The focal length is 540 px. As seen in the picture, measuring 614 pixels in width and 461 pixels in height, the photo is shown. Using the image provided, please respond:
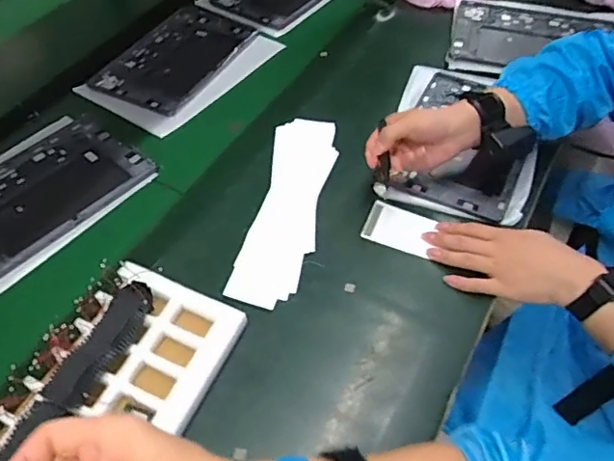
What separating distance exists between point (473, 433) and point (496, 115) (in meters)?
0.399

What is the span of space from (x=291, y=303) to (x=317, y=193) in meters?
0.157

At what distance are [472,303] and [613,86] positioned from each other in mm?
319

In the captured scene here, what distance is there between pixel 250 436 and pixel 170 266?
0.207 meters

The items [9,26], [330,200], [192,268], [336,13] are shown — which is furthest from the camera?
[9,26]

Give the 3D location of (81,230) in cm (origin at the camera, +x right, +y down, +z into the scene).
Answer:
(-27.3, -0.1, 65.7)

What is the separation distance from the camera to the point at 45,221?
0.669m

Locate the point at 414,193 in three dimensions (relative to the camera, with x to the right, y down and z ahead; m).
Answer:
(0.134, -0.046, 0.677)

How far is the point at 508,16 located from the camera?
900 millimetres

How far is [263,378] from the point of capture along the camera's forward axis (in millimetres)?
557

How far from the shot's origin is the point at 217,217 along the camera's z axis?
65.8 cm

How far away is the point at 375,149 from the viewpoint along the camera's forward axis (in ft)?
2.103

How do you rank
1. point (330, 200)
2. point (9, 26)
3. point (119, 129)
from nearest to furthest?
point (330, 200) < point (119, 129) < point (9, 26)

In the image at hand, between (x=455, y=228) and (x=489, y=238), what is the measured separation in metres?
0.042

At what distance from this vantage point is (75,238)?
2.129ft

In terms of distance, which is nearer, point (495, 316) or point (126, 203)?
point (126, 203)

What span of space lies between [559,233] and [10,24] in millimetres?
1108

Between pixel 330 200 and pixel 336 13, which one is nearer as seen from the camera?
pixel 330 200

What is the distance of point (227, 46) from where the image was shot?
89.7 centimetres

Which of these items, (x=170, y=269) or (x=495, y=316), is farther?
(x=495, y=316)

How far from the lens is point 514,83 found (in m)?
0.669

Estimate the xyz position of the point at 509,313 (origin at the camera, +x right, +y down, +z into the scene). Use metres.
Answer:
(0.285, 0.117, 0.769)

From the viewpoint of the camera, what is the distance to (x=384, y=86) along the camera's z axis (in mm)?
847
